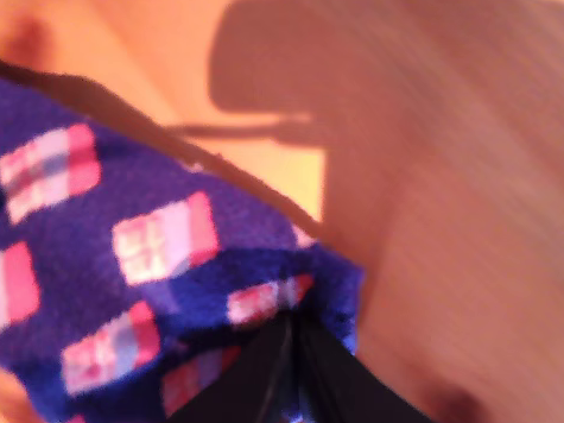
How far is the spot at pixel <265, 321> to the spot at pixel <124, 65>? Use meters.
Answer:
0.076
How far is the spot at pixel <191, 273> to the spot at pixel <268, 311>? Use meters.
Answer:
0.019
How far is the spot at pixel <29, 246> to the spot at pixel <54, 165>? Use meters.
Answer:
0.019
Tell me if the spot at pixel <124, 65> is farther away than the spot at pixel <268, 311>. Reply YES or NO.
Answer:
YES
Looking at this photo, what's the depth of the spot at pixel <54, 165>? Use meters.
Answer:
0.122
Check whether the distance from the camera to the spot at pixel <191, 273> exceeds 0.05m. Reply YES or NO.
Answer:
YES
